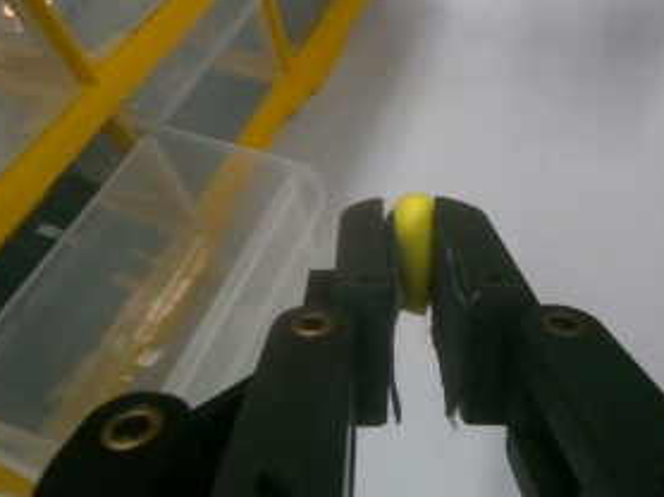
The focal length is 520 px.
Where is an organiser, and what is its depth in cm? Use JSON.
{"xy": [144, 307], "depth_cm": 24.2}
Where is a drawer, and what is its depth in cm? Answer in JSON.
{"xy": [216, 48], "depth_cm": 24.4}
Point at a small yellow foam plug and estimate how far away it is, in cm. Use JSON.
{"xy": [412, 211], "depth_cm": 9.2}
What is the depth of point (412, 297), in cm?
9.3
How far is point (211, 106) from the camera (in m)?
0.276
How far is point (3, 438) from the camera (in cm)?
15.2
